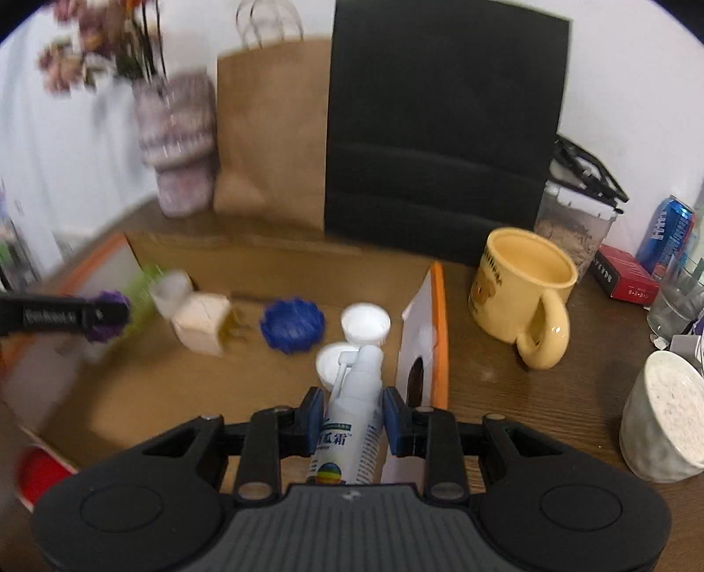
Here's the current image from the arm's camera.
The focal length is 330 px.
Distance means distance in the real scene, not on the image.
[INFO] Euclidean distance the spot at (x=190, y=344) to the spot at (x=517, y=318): 29.0 cm
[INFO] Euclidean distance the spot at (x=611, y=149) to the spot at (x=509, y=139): 21.6 cm
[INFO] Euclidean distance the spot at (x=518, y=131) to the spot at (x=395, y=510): 35.5 cm
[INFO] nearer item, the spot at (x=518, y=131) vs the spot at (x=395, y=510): the spot at (x=395, y=510)
